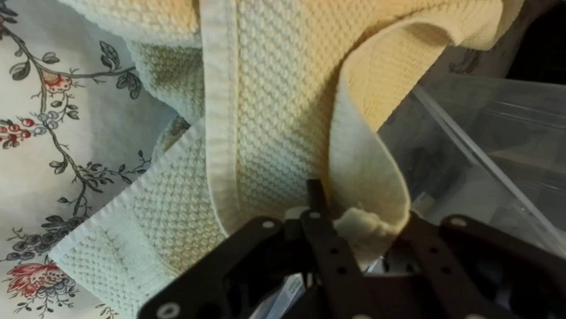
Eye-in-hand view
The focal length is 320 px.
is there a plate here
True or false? False
Where in the image can you see the towel? (274, 98)
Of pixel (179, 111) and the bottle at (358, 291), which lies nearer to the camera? Bottle not found
